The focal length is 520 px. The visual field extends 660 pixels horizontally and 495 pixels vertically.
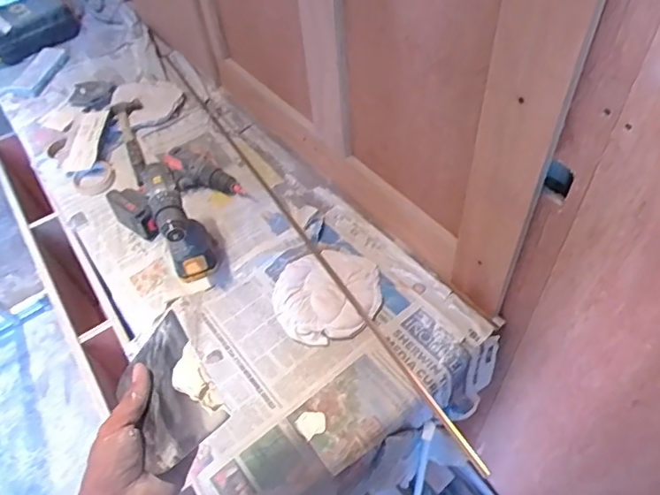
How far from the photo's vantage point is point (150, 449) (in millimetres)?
473

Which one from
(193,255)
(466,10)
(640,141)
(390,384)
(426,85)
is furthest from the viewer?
(193,255)

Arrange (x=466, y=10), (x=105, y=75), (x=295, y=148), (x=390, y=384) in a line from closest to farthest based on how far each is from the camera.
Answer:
1. (x=466, y=10)
2. (x=390, y=384)
3. (x=295, y=148)
4. (x=105, y=75)

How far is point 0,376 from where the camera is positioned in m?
1.757

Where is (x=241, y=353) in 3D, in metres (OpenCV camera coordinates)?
(-0.156, 0.187, 0.923)

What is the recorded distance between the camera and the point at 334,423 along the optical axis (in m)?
0.826

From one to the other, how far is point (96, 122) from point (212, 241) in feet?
1.753

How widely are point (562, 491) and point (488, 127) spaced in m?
0.851

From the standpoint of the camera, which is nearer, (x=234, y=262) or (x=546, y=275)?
(x=546, y=275)

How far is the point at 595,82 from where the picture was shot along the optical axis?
1.782 feet

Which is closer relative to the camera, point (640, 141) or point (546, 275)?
point (640, 141)

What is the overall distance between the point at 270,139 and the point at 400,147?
0.495 m

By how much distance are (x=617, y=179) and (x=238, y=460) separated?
2.131ft

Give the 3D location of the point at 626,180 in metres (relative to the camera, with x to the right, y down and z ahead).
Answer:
(0.326, -0.073, 0.573)

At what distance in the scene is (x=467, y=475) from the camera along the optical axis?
1.383 m

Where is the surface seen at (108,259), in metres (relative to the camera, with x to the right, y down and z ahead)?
(-0.464, 0.025, 1.093)

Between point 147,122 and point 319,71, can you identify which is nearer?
point 319,71

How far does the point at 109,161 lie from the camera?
4.174 ft

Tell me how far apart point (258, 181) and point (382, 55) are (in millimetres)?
470

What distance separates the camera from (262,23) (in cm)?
125.3

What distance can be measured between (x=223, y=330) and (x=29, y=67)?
44.17 inches

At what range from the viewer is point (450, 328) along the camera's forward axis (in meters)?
0.913

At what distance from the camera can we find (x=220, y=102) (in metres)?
1.420
